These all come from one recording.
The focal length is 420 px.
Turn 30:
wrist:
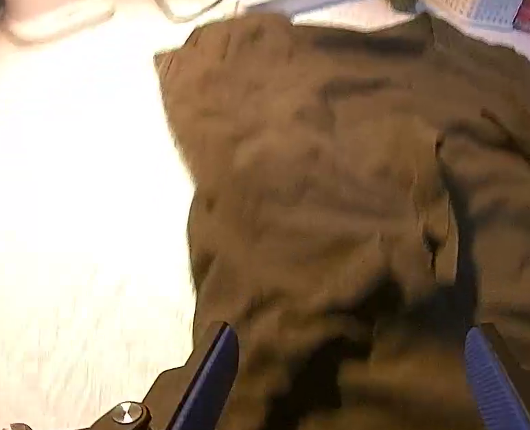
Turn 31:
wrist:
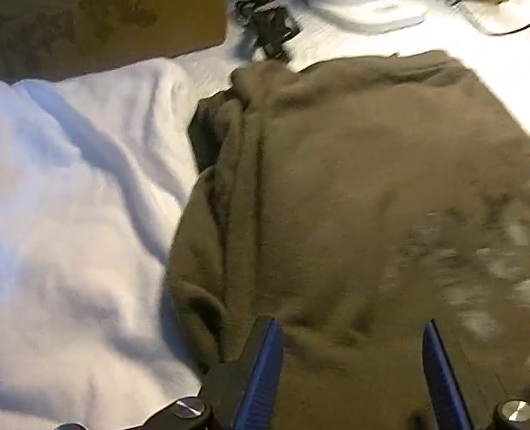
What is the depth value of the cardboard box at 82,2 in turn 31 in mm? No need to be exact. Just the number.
261
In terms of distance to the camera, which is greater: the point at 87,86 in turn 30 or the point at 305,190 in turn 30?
point at 87,86 in turn 30
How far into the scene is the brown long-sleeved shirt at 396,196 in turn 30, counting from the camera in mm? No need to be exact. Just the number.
226
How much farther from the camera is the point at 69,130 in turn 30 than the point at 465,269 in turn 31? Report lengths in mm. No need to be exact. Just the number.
96
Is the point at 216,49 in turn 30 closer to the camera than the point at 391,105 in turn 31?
No.
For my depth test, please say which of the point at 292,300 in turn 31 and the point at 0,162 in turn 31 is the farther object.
point at 0,162 in turn 31
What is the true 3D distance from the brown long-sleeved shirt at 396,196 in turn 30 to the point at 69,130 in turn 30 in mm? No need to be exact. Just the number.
205
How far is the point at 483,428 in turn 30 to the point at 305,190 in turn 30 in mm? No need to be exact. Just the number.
146
